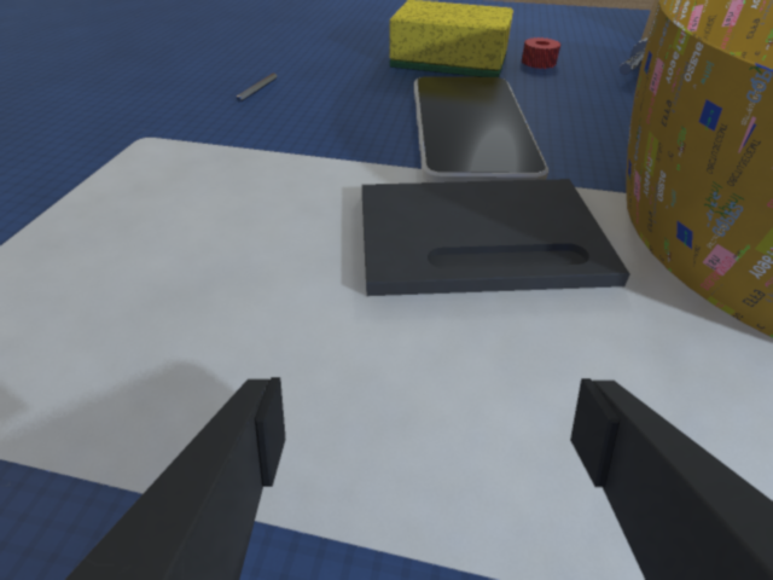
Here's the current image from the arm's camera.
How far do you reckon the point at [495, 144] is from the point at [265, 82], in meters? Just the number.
0.21
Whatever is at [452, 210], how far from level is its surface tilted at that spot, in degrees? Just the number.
0
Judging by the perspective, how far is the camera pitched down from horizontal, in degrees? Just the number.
43
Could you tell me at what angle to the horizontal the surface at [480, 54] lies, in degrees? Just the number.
90
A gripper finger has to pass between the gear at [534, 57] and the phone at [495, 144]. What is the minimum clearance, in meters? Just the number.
0.06
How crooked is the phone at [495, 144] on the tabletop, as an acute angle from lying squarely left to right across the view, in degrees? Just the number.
90
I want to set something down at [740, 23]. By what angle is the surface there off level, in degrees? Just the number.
84
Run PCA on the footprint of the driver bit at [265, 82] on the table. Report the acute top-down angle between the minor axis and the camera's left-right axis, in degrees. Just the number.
21
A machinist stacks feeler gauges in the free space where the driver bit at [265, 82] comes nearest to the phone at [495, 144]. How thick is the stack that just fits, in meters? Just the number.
0.12
